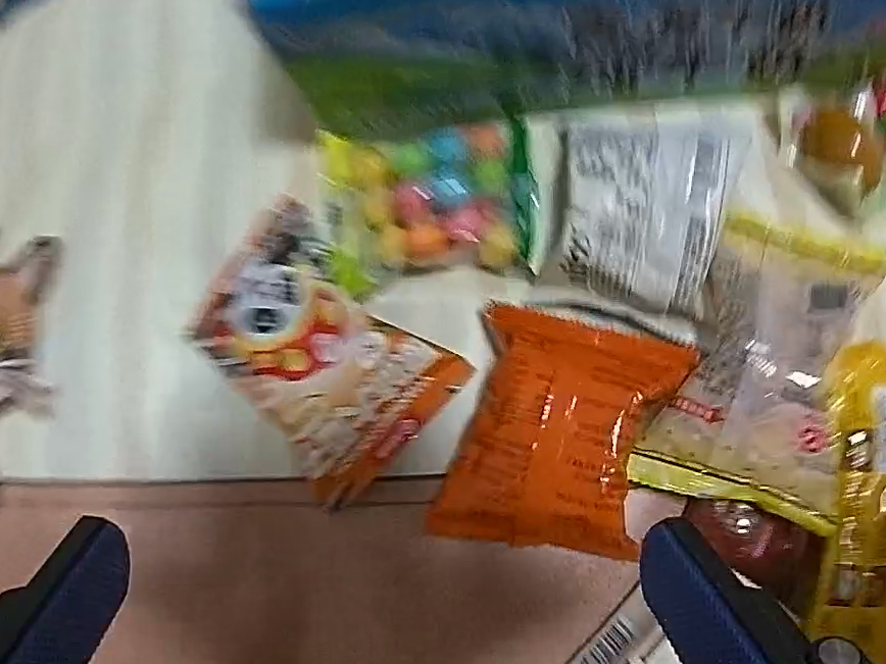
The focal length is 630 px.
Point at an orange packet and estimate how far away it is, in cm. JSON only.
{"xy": [538, 470], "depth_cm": 21.5}
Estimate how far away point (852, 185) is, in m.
0.217
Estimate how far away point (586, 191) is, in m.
0.237
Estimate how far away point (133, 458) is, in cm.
26.1
